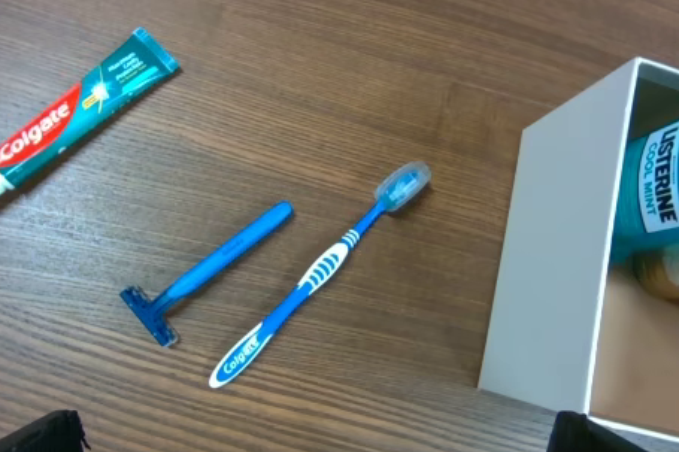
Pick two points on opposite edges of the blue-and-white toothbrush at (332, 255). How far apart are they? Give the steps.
True span ~ 18.6 cm
Endpoints: (209, 381), (423, 164)
Apparent span = sqrt((423 - 209)**2 + (381 - 164)**2) = 305 px
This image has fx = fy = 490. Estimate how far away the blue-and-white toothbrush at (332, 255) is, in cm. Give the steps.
Depth = focal length * true span / apparent span = 490 * 18.6 / 305 = 29.9 cm
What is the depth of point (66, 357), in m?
0.278
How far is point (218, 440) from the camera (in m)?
0.287
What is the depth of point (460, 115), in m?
0.337
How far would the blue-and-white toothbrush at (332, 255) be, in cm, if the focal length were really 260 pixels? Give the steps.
Depth = focal length * true span / apparent span = 260 * 18.6 / 305 = 15.9 cm
